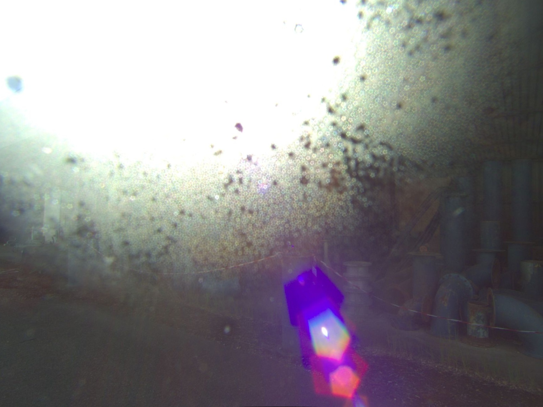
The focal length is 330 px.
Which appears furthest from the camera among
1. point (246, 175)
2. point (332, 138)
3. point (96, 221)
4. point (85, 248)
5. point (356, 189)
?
point (246, 175)

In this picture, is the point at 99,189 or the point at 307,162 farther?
the point at 307,162

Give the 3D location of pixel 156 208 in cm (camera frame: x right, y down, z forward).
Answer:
(-398, 15, 1163)

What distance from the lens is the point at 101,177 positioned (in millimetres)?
12158

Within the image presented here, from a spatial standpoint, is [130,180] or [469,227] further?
[130,180]

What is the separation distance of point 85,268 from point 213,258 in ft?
9.71

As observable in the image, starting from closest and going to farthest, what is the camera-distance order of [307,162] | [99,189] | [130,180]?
1. [130,180]
2. [99,189]
3. [307,162]

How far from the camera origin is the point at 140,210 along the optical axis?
36.5ft

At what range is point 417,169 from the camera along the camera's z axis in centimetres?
1721

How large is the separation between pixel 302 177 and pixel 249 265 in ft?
37.4

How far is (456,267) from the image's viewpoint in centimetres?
571

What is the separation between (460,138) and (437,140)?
1447 millimetres

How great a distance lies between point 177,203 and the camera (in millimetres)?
12303

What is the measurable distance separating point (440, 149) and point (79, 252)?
13480 mm

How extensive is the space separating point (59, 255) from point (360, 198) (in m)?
15.1

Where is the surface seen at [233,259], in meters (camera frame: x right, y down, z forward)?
(-0.81, 1.16, 7.17)

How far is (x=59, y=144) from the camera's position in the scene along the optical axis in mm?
18150

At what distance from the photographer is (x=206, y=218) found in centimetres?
693

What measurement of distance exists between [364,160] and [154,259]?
12145mm

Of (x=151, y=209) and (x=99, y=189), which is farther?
(x=99, y=189)

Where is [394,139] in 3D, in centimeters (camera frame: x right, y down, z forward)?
(501, -251, 1357)

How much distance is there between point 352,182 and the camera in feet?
63.8

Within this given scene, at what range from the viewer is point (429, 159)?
16.1m
